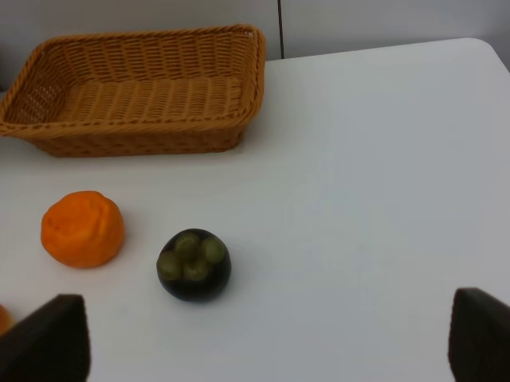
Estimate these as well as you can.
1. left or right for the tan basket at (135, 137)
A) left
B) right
A) left
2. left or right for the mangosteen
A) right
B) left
B) left
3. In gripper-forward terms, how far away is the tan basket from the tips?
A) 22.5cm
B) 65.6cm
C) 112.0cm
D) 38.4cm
D) 38.4cm
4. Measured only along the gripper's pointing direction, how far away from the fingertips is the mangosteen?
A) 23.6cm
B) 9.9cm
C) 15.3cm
A) 23.6cm
